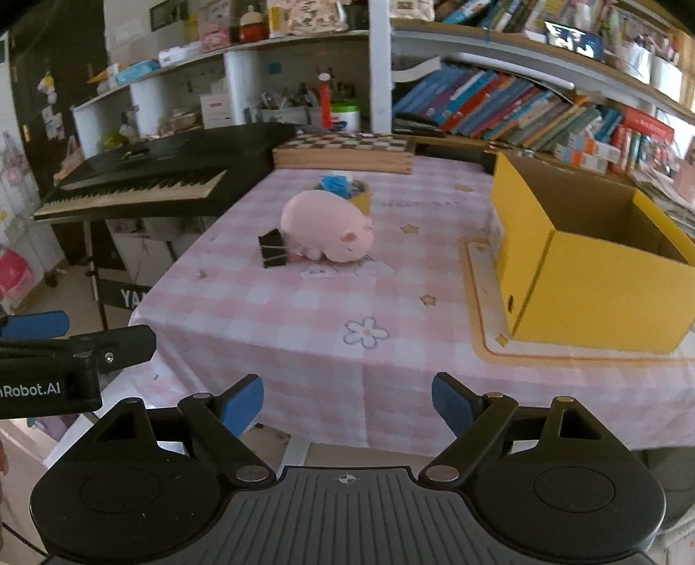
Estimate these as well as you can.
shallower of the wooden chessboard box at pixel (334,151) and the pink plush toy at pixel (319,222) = The pink plush toy
